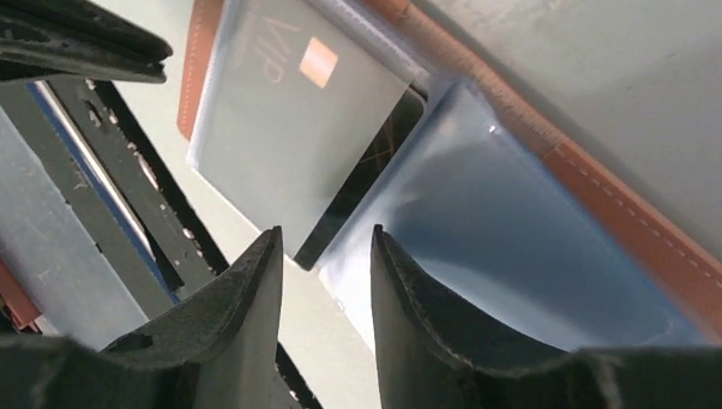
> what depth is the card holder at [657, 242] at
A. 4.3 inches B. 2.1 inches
A
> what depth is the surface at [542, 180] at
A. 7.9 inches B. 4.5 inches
B
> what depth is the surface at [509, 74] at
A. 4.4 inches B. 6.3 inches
A
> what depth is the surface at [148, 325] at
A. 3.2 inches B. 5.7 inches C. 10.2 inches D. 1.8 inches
A
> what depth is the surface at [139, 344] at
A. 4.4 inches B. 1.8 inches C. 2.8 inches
C
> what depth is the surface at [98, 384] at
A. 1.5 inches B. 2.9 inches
A
